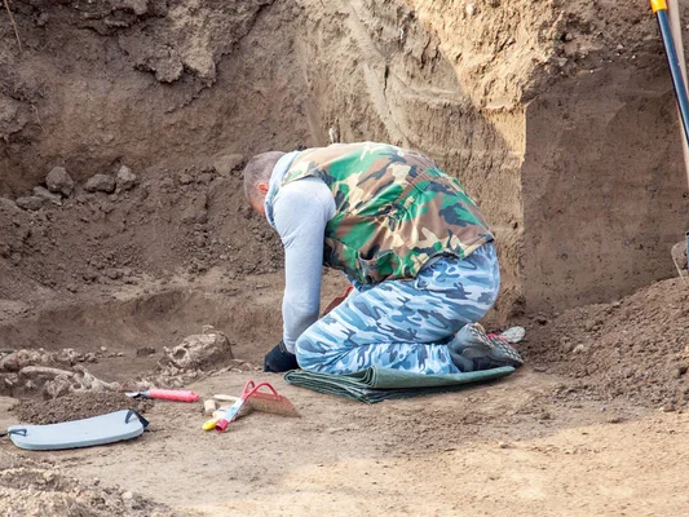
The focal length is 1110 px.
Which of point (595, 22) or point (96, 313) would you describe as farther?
point (96, 313)

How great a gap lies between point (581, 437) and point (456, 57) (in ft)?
7.68

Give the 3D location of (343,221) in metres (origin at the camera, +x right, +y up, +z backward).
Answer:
(-0.01, 0.15, -4.59)

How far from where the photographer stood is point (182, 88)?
7.12 metres

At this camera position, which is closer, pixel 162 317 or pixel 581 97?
pixel 581 97

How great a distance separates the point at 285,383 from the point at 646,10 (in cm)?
239

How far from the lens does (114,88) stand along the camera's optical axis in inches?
277

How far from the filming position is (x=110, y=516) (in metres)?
3.03

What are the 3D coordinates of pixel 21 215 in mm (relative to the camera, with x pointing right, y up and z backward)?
(-1973, 264, -6778)

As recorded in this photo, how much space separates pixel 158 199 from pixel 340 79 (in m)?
1.39

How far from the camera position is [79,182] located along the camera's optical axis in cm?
710

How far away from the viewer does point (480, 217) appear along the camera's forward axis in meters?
4.68

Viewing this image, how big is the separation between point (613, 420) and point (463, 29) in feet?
7.50

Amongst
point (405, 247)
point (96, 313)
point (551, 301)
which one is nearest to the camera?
point (405, 247)

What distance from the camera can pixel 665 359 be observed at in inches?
176

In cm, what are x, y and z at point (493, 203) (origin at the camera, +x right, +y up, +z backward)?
(73, 27, -550)

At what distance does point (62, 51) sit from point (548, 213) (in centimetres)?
338

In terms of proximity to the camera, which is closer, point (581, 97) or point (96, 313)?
point (581, 97)

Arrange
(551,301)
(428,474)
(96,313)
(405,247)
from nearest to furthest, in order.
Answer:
(428,474) → (405,247) → (551,301) → (96,313)

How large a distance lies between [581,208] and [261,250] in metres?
2.25

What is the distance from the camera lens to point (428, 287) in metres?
4.60

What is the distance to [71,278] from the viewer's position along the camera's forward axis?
6.65 m

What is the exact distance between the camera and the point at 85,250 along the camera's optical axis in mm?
6817
